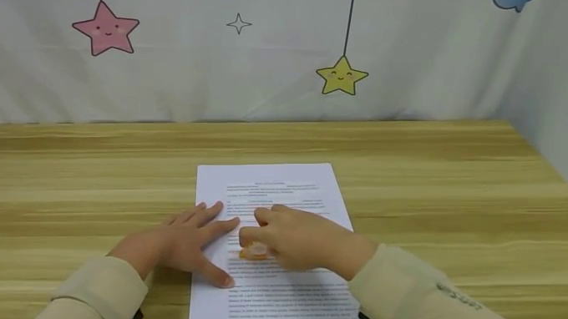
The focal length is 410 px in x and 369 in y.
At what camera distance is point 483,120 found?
0.841 m

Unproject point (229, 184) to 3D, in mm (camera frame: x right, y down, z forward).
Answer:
(-84, 43, 639)

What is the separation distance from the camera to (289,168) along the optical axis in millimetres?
677

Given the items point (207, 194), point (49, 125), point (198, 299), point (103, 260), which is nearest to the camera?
point (103, 260)

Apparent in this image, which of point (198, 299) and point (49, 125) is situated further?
point (49, 125)

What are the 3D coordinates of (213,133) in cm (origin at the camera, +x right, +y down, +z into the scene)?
(-12.7, -5.1, 72.9)

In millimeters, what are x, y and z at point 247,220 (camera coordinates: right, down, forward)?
(-53, 94, 587)

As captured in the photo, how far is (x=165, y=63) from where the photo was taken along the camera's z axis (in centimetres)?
67.1

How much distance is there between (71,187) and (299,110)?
42.5 cm

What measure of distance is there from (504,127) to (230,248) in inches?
23.18

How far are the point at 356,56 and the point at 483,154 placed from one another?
28.3cm

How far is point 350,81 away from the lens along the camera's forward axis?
740 mm

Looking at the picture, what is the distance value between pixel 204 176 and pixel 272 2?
32.5cm

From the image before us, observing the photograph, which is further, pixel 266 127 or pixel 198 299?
pixel 266 127

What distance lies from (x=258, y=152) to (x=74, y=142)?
1.066ft

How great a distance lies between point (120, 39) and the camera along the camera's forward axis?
2.052 feet

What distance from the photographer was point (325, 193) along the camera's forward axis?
64.0 centimetres

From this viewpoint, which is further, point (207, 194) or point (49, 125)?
point (49, 125)

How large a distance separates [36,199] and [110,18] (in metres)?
0.331

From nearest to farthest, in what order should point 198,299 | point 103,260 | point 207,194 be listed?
1. point 103,260
2. point 198,299
3. point 207,194

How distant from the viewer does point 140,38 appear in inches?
24.88

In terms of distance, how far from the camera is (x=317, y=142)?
73.2 cm

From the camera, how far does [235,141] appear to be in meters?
0.715
